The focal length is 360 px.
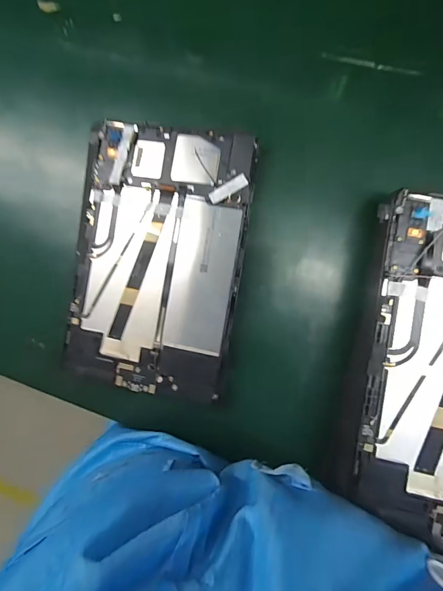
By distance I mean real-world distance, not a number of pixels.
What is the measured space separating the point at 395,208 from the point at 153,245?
195 millimetres

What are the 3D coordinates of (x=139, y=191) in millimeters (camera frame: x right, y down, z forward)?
(-75, -96, 313)

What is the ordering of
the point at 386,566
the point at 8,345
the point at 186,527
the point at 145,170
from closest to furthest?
1. the point at 186,527
2. the point at 386,566
3. the point at 145,170
4. the point at 8,345

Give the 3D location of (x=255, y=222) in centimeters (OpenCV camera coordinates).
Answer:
(2.8, -6.5, 31.3)

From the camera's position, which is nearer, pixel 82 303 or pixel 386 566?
pixel 386 566

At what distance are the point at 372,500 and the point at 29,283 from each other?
841mm

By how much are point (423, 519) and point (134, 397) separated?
228 millimetres

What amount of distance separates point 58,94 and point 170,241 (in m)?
0.754

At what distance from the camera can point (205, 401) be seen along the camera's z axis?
0.321 metres

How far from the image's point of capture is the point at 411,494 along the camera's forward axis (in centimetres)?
28.9

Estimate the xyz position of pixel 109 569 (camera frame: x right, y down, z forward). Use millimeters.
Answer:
(-48, 113, 162)

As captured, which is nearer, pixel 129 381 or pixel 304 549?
pixel 304 549

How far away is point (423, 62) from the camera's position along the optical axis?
475 millimetres

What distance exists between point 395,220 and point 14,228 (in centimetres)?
85.1

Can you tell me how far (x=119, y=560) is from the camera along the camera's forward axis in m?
0.167

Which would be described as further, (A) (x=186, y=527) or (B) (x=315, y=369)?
(B) (x=315, y=369)

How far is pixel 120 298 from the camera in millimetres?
322

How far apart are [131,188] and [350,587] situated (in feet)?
0.980

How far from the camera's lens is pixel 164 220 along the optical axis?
314 millimetres

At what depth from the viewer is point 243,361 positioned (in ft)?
1.053

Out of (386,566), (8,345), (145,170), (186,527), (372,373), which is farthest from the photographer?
(8,345)

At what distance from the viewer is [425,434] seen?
11.31 inches

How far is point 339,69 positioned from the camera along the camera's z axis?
1.030 feet
